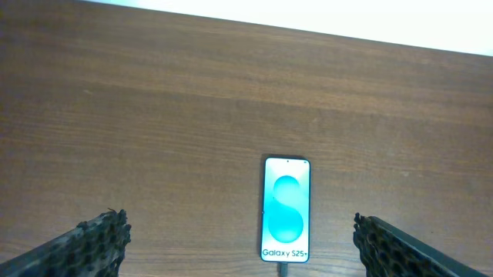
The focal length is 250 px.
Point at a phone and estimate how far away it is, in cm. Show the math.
Location: (285, 247)
Endpoints: (284, 262), (286, 158)
Span in the image = sqrt((286 - 284)**2 + (262 - 158)**2) = 104 px
Physical span ~ 15.8 cm
Depth = focal length * physical span / span in the image = 250 * 15.8 / 104 = 38.0 cm
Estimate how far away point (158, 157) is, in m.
0.39
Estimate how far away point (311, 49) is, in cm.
46.0
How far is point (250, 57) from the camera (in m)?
0.44
